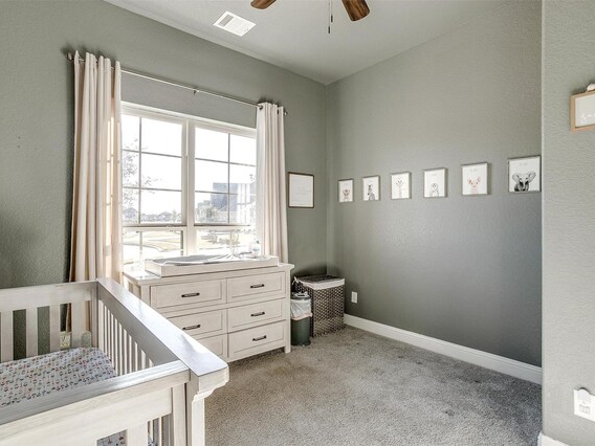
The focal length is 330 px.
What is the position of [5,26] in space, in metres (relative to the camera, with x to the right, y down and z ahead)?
(-1.76, -1.18, 1.91)

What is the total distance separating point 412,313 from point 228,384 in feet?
5.66

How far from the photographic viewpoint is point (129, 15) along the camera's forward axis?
238 centimetres

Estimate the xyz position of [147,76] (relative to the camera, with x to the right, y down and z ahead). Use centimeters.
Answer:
(-114, -110, 244)

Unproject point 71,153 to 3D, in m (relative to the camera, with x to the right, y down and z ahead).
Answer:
(-1.52, -0.47, 2.15)

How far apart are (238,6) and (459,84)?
1825mm

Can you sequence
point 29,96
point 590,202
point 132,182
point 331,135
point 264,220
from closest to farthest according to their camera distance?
point 590,202 < point 29,96 < point 132,182 < point 264,220 < point 331,135

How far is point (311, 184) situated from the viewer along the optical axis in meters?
3.61

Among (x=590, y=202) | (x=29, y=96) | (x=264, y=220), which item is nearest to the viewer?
(x=590, y=202)

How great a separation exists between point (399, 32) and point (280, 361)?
2.85 meters

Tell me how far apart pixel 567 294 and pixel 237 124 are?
262 centimetres

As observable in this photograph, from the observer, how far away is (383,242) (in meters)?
3.24

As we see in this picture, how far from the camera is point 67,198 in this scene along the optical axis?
2123mm

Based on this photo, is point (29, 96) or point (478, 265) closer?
point (29, 96)

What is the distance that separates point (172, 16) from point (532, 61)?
2618mm

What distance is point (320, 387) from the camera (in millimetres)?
2198

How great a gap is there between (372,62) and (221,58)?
1.46 meters

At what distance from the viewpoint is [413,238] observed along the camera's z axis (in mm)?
3023

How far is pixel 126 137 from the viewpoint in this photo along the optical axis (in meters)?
2.46

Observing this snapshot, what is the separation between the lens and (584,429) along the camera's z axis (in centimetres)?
149

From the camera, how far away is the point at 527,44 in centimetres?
234

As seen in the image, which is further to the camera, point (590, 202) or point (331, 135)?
point (331, 135)

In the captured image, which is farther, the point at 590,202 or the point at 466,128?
the point at 466,128
